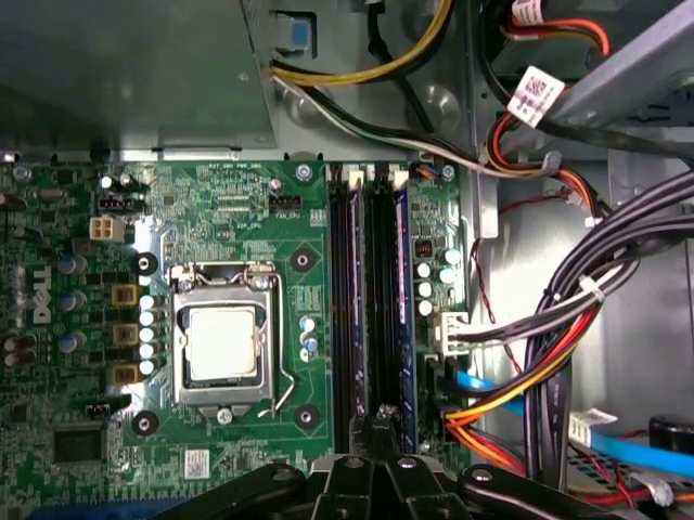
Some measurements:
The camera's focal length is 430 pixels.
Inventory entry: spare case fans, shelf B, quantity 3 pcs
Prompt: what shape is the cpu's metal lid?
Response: It's roughly square, a bit taller than it is wide.

Prompt: Quick one: is the silver processor socket located at <222, 345> under 2 cm wide? Yes or no?
Response: No

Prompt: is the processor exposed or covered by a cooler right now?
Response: It's exposed, with no cooler sitting on it.

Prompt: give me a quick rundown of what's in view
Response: It's the inside of an opened Dell computer, with a green motherboard on the left carrying a processor and memory sticks. Bundles of black, yellow, red and orange cables run down the right side of the metal case. A black gripper reaches in from the bottom edge.

Prompt: How much length does the silver processor socket located at <222, 345> have? Round it. Tell me briefly.
Response: Roughly 7 cm.

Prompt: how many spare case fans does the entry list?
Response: The entry lists 3 pcs.

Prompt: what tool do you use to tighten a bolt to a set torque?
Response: A torque wrench

